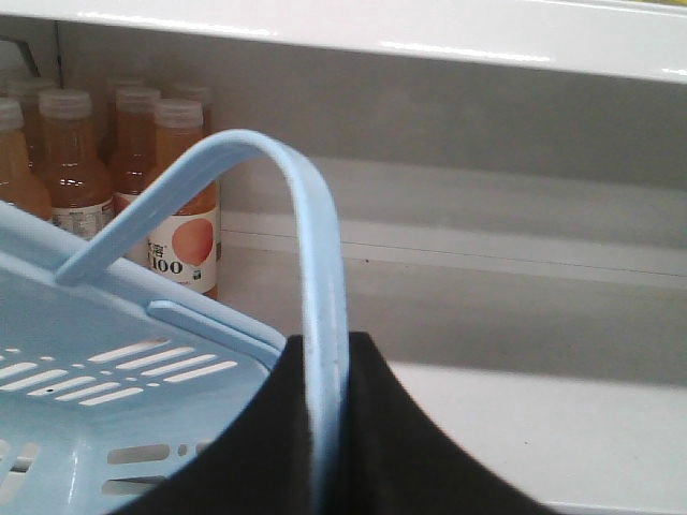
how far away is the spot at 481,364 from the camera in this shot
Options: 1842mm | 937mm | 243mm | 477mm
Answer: 477mm
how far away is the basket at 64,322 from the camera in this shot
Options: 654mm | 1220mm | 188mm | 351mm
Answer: 188mm
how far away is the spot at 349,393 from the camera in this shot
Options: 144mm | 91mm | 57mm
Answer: 91mm
